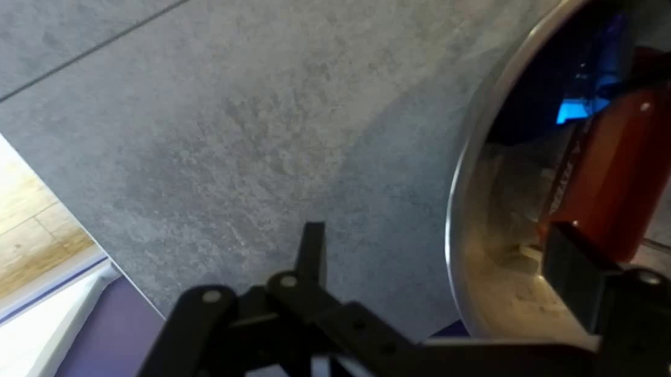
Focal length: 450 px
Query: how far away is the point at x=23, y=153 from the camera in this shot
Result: The depth is 7.8 inches.
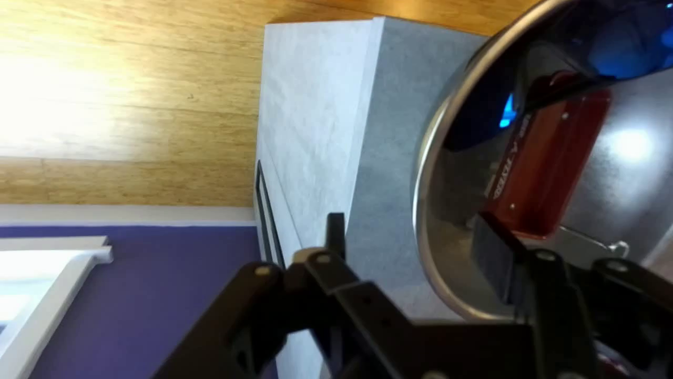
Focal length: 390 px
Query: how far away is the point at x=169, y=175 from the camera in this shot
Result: The depth is 38.3 inches.
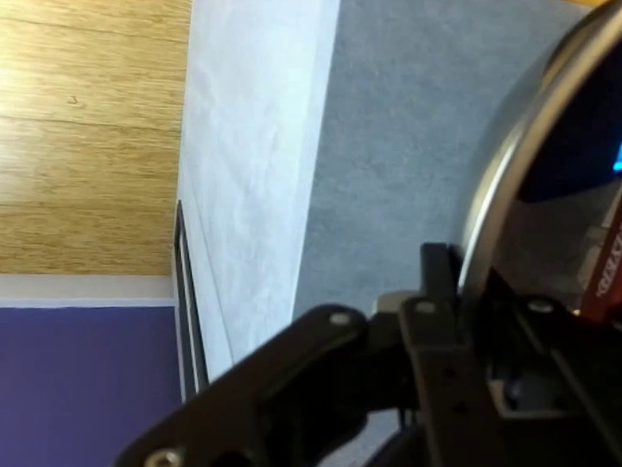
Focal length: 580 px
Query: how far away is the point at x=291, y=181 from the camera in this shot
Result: The depth is 9.4 inches.
